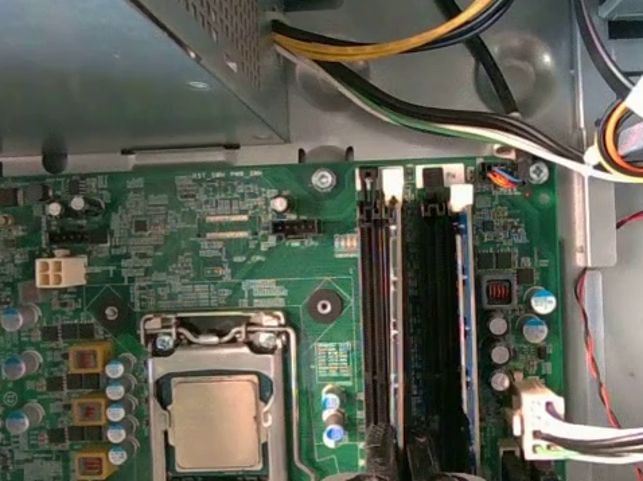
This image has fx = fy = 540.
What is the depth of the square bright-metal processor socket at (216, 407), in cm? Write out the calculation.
Real size ≈ 4.6 cm
Opposite edges: (149, 411), (284, 404)
Apparent size = √((284 - 149)² + (411 - 404)²) = 135 px
Depth = focal length × real size / apparent size = 540 × 4.6 / 135 = 18.4 cm
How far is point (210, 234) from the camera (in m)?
0.186
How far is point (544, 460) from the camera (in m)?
0.167
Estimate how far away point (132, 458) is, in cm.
18.4
